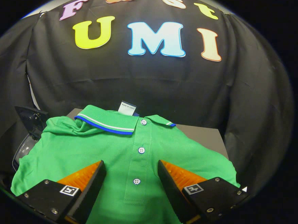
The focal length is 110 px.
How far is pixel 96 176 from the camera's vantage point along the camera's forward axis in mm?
90

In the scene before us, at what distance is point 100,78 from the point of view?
27.74 inches

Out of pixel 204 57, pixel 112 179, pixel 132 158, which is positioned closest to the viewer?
pixel 112 179

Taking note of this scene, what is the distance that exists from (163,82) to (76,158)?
0.678 m

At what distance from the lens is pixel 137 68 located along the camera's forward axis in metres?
0.674

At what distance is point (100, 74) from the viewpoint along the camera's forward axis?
69.0 cm

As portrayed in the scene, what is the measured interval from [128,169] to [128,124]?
84 millimetres

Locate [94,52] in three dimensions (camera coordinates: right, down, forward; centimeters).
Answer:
(-35.2, -48.1, 59.4)

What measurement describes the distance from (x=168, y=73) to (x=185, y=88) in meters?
0.162

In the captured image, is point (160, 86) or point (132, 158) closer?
point (132, 158)

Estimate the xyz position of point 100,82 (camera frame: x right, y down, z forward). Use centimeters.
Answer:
(-33.6, -24.8, 72.1)

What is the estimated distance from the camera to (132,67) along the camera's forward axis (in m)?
0.669

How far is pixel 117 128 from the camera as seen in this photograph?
6.76 inches

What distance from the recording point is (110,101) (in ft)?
2.647

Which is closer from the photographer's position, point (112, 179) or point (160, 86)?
point (112, 179)

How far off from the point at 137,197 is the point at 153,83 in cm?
70.5

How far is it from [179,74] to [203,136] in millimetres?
567

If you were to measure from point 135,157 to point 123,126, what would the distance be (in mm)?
62

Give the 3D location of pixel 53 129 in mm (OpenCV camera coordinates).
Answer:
(-186, 36, 157)

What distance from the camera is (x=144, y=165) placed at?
5.18 inches

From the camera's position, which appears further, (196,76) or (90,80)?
(90,80)

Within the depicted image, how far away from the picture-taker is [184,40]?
1.687 feet

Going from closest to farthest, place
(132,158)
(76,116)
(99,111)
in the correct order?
(132,158), (76,116), (99,111)
